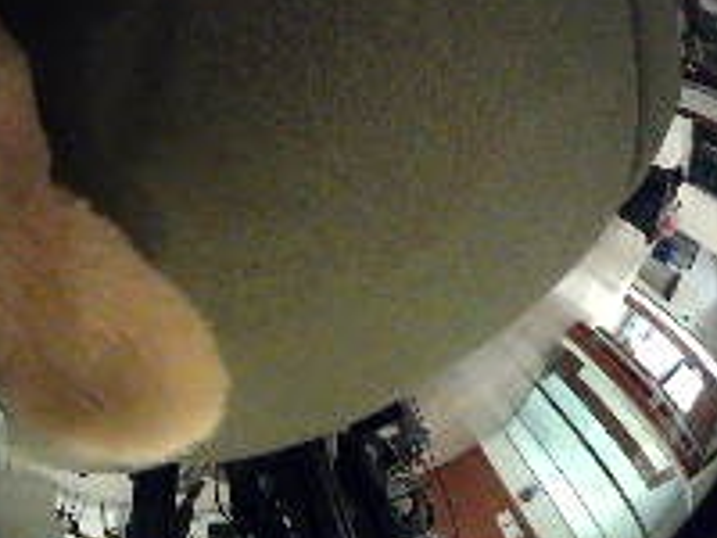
| depth order the spot at (x=496, y=216) vs the spot at (x=285, y=407) - farther | The spot at (x=285, y=407) |
| depth order the spot at (x=485, y=62) vs the spot at (x=525, y=148) - farther | The spot at (x=525, y=148) |
| depth order the spot at (x=392, y=184) vs the spot at (x=328, y=120) - farther | The spot at (x=392, y=184) |
| the spot at (x=267, y=324) camera range | 101mm |
| estimated 3D distance, the spot at (x=267, y=324) to the spot at (x=525, y=148) | 130mm |
